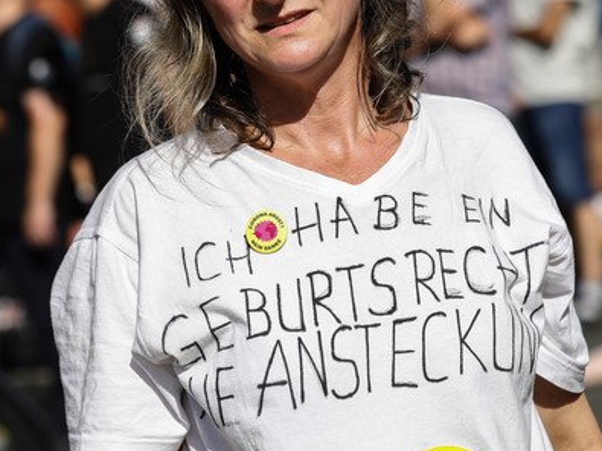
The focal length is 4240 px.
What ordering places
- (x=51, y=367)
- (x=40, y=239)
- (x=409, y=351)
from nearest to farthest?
(x=409, y=351) < (x=40, y=239) < (x=51, y=367)

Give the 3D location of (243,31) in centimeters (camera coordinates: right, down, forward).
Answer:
(-7, -25, 534)

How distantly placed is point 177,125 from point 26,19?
1027cm

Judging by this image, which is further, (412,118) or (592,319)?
(592,319)

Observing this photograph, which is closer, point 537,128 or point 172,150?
point 172,150

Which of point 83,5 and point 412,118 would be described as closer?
point 412,118

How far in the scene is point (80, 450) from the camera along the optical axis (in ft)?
17.3

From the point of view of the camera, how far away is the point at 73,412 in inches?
209

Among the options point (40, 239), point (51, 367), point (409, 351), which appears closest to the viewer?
point (409, 351)

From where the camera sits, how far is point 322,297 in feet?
16.9

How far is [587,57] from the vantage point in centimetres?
2100

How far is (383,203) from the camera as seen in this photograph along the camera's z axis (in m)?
5.26

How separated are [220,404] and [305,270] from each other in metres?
0.19

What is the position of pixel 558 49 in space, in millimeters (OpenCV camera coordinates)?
(1265, -865, 20799)

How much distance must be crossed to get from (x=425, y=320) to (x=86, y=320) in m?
0.44

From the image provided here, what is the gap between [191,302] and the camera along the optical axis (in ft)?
17.0

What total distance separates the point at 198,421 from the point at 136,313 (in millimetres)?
168

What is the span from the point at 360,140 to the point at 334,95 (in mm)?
70

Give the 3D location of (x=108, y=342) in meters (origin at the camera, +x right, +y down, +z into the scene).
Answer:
(-0.24, 0.14, 5.20)

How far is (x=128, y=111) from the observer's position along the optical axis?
6.11 metres

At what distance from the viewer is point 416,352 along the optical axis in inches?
201

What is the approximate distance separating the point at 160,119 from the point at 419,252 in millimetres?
673

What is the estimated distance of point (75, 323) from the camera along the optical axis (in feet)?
17.4
